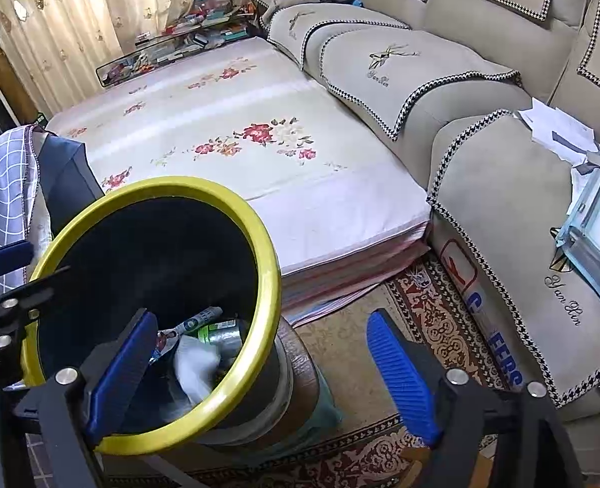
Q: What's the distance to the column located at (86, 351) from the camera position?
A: I can't see the column here.
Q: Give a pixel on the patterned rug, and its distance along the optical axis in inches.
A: (425, 306), 33.6 inches
